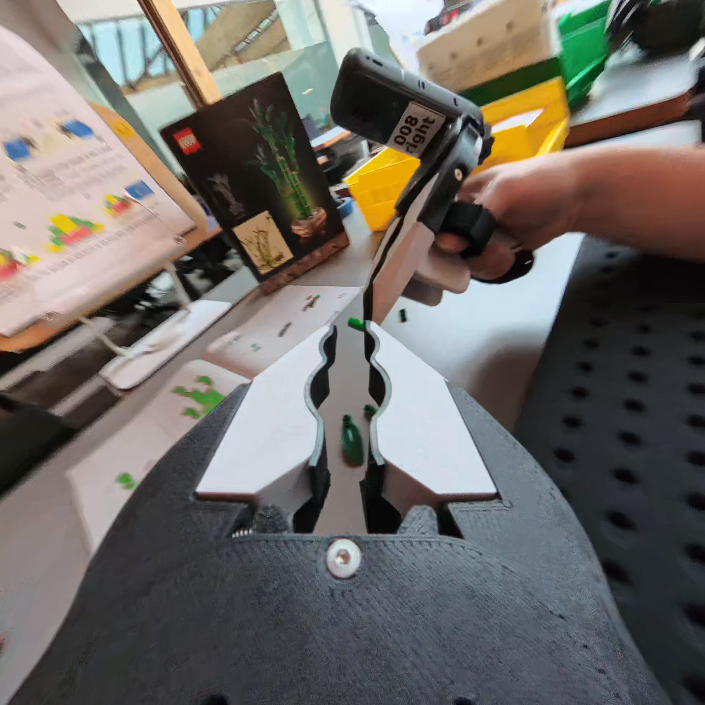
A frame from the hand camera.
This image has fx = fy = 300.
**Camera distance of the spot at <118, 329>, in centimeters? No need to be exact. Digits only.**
332

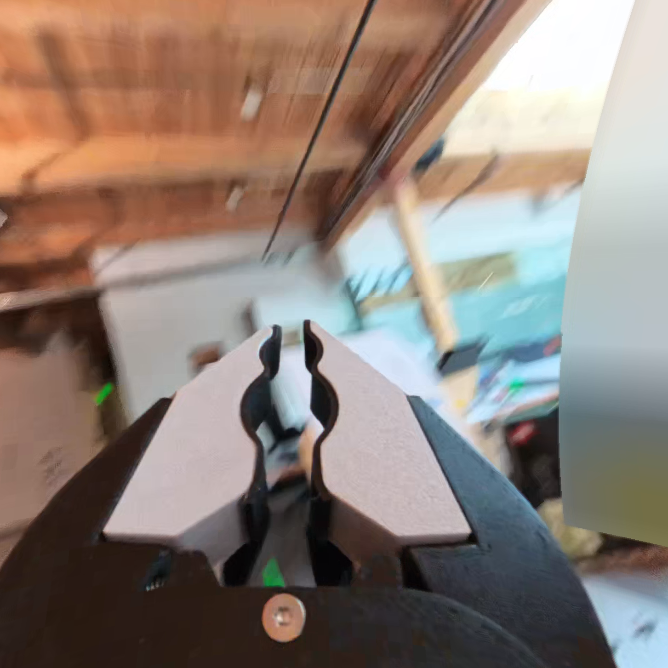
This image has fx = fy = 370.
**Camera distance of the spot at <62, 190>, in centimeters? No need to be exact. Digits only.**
325

